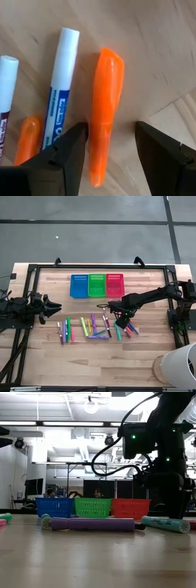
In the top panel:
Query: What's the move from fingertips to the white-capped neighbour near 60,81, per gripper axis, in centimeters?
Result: 2.7 cm left, 3.3 cm up, 1.2 cm back
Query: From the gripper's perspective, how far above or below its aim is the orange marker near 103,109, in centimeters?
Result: 1.9 cm up
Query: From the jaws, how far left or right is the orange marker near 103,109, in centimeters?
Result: 0.6 cm left
